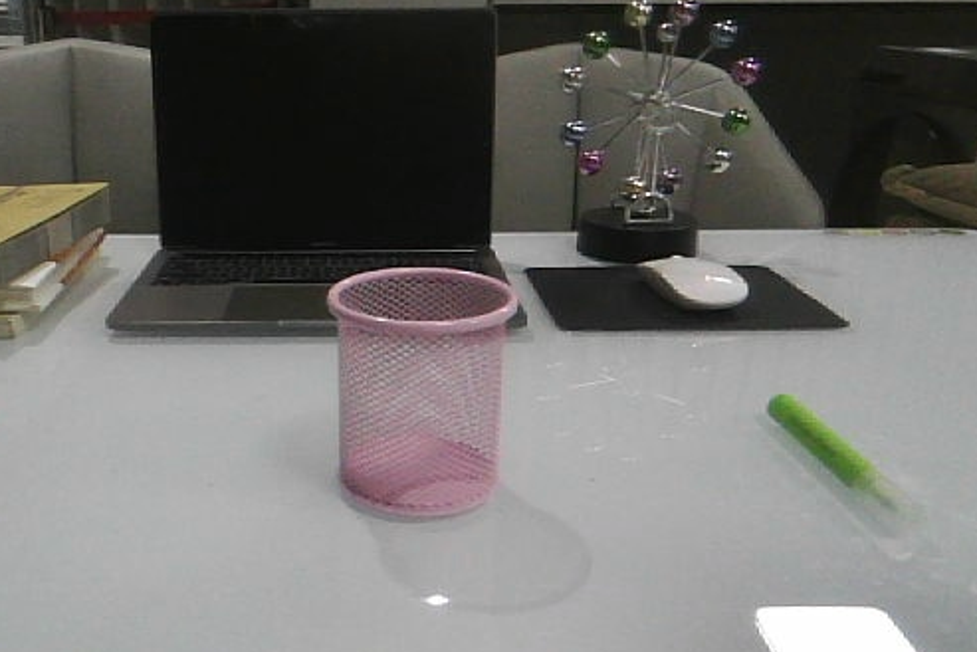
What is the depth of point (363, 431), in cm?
45.5
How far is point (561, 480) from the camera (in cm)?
50.2
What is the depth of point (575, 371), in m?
0.64
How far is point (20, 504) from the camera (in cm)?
48.3
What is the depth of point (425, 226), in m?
0.88
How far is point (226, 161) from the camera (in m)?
0.87
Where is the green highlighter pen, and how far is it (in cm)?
(789, 415), 53.5 cm
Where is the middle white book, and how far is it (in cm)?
(32, 288), 70.3 cm
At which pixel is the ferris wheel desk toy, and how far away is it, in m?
(662, 64), 0.850 m
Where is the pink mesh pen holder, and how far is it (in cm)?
(421, 349), 42.7 cm
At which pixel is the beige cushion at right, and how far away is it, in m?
(916, 197), 1.643 m
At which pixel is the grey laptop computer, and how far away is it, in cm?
(298, 149), 86.9 cm
